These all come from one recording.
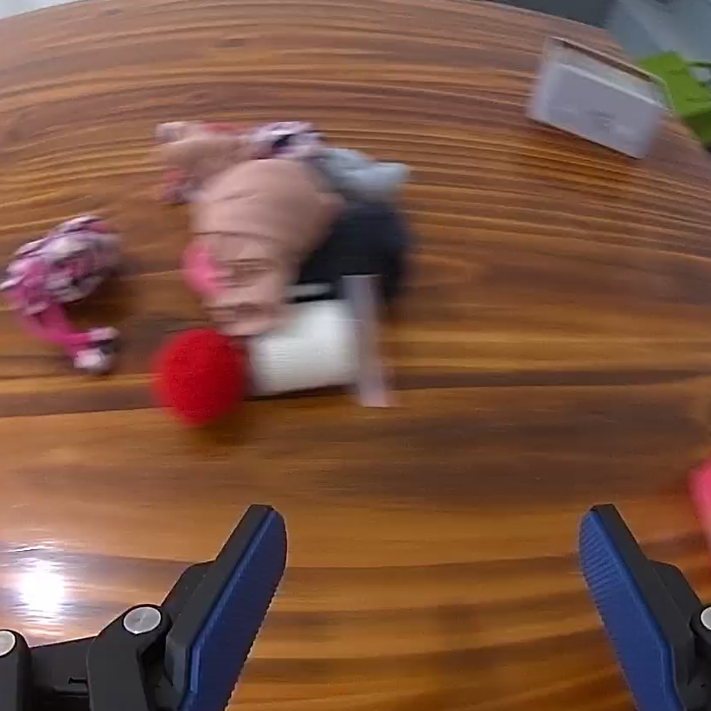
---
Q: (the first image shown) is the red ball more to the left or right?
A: left
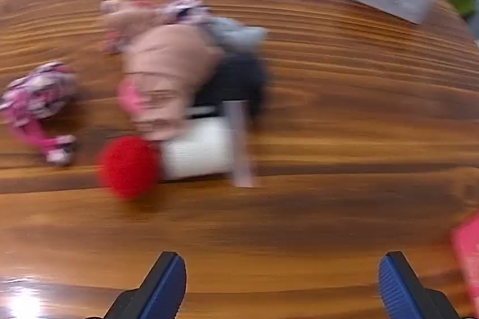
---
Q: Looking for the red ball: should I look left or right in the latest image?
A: left
